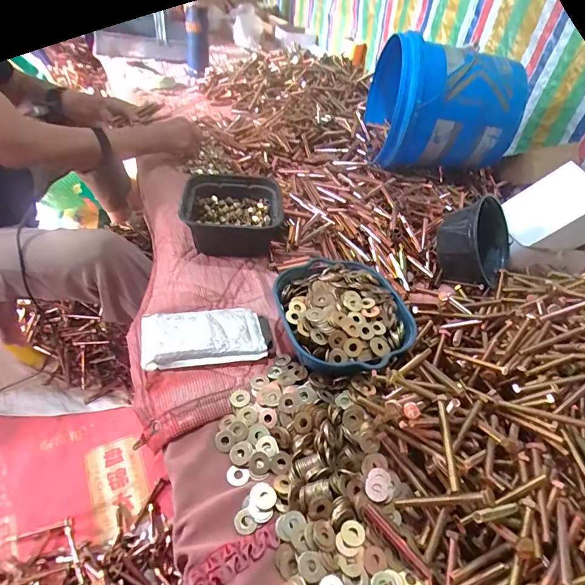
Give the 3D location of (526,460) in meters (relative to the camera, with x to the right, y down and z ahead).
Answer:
(0.260, 0.186, 0.441)

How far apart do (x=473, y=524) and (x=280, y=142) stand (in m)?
0.92

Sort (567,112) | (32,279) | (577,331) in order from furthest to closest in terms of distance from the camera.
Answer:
(567,112) → (32,279) → (577,331)

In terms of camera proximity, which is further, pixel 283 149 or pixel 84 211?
pixel 84 211

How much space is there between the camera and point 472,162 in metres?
0.90

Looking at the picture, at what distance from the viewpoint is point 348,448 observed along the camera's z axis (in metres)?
0.46

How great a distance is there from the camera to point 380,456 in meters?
0.47

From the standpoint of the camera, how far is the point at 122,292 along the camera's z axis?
2.647 feet

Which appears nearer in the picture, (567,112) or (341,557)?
(341,557)

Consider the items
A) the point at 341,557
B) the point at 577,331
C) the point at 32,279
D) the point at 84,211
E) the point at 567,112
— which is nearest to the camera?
the point at 341,557

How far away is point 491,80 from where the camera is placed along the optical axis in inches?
30.41

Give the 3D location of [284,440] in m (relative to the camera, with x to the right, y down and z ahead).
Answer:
(-0.010, 0.174, 0.469)

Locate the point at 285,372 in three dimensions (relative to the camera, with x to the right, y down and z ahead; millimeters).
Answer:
(-9, 108, 534)

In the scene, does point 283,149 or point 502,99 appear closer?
point 502,99

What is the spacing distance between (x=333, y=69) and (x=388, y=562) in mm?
1238

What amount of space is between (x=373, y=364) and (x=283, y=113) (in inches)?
37.55

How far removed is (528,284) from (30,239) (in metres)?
0.90

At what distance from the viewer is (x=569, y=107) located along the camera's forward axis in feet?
3.09

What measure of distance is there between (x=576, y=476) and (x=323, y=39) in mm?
2229

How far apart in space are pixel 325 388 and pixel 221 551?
0.685 feet

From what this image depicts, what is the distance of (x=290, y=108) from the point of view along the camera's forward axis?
1170 millimetres

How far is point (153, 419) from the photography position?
0.48 m

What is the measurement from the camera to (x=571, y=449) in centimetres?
45.5
